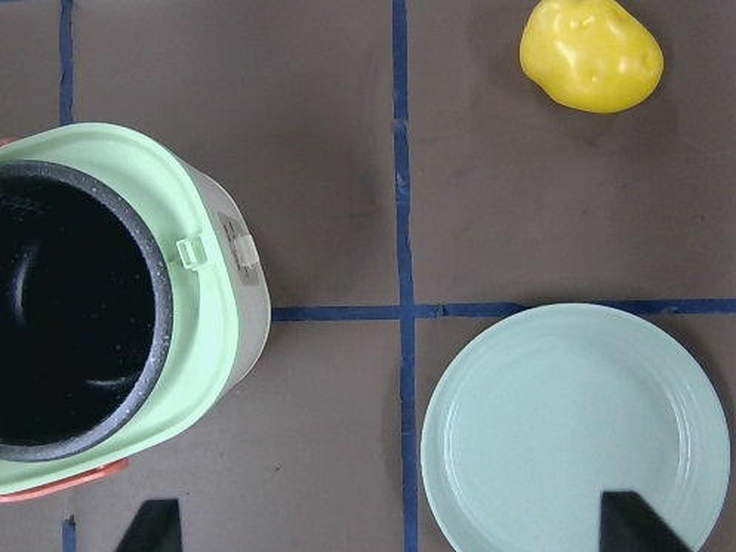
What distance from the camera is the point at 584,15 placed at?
43.9cm

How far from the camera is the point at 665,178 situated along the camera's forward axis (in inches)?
19.19

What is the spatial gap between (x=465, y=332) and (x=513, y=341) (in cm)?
3.4

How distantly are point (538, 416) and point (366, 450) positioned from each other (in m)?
0.122

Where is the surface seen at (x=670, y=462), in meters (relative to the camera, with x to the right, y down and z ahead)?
(0.205, 0.127, 0.482)

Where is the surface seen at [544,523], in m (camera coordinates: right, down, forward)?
(0.121, 0.170, 0.484)

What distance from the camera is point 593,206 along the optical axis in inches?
19.24

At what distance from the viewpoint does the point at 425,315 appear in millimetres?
492

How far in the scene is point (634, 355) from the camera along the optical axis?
0.476 m

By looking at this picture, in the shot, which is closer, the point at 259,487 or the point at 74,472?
the point at 74,472

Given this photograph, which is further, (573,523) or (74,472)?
(573,523)

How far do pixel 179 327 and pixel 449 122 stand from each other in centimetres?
26.2

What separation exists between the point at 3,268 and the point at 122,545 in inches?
13.00

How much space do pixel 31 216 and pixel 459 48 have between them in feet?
1.005

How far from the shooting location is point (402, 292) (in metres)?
0.492

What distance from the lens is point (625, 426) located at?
483 millimetres

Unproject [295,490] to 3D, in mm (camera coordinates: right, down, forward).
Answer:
(-52, 154, 495)

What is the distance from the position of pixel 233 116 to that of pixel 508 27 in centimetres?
20.6

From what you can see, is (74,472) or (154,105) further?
(154,105)

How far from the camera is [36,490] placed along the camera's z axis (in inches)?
13.04

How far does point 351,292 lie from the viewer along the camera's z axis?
493 millimetres
